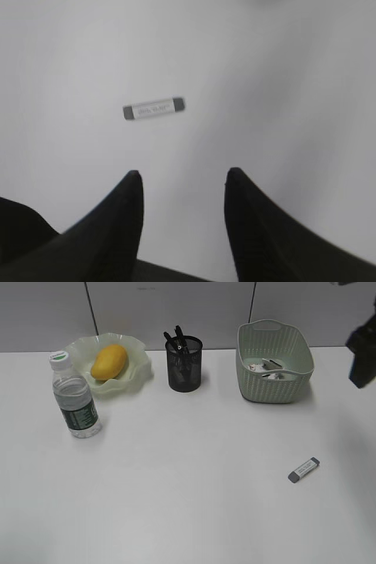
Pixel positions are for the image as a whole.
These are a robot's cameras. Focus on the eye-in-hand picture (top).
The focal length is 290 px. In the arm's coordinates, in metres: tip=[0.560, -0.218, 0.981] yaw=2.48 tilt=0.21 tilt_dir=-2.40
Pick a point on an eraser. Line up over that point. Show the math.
Eraser: pixel (154, 109)
Where the gripper would land: (175, 113)
Gap right in the picture ≈ -0.023 m
Gap up in the picture ≈ 0.006 m
Picture right, in the arm's axes = (cos(yaw), sin(yaw)) = (cos(2.48), sin(2.48)) = (-0.789, 0.614)
Picture up, in the arm's axes = (-sin(yaw), cos(yaw)) = (-0.614, -0.789)
Move = gap right × picture right + gap up × picture up = -0.023 × (-0.789, 0.614) + 0.006 × (-0.614, -0.789) = (0.014, -0.019) m
Target = tip + move = (0.560, -0.218) + (0.014, -0.019) = (0.574, -0.237) m
Length of the move = √(0.014² + (-0.019)²) = 0.024 m
Lined up already (within 0.02 m)? 0.024 ≥ 0.02, so no
